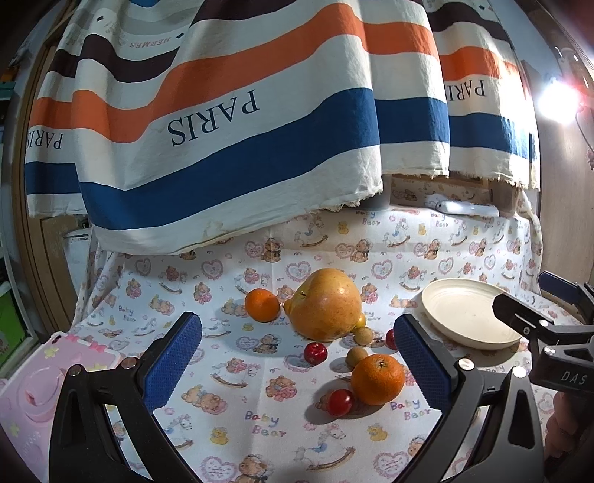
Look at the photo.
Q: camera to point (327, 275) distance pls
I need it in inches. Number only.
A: 9.8
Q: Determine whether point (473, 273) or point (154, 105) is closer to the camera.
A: point (154, 105)
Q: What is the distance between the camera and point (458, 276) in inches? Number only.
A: 13.9
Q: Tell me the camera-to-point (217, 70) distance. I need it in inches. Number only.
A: 8.7
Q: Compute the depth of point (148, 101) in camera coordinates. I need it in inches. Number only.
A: 9.2
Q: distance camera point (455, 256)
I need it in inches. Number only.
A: 13.5
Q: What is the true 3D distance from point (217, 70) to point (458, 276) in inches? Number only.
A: 20.6
